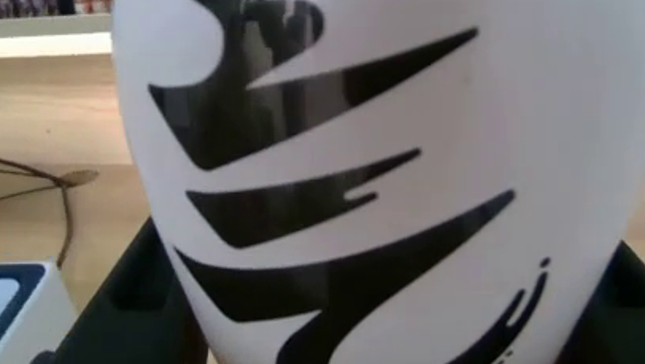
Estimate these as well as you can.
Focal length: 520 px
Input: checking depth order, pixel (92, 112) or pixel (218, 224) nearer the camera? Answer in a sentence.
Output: Pixel (218, 224) is the nearer one.
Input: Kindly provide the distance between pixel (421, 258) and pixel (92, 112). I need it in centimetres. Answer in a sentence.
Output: My estimate is 59.6 cm.
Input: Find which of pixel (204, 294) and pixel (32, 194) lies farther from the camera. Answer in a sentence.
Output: That would be pixel (32, 194).
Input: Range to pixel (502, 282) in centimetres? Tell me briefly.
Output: Somewhere near 6.4 cm.
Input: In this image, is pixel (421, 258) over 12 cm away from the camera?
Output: Nope.
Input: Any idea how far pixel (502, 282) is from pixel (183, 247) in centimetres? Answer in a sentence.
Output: They're about 4.2 cm apart.
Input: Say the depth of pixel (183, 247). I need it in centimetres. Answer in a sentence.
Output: I'd estimate 7.1 cm.
